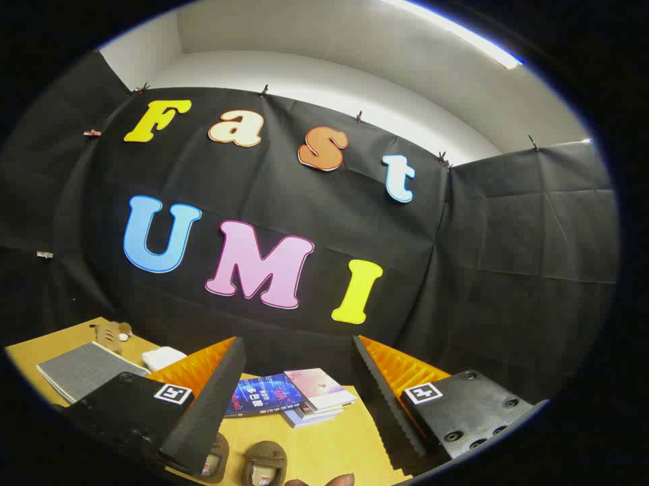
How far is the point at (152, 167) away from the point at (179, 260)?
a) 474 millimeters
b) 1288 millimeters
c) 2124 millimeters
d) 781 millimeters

a) 474 millimeters

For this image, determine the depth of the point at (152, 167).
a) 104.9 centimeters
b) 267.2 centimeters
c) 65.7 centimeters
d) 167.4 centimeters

c) 65.7 centimeters

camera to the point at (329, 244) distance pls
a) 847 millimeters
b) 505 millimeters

a) 847 millimeters

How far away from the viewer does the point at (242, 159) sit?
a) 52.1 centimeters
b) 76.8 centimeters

b) 76.8 centimeters

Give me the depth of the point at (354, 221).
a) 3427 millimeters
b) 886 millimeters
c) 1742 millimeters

b) 886 millimeters

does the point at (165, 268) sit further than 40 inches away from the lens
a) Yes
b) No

b) No

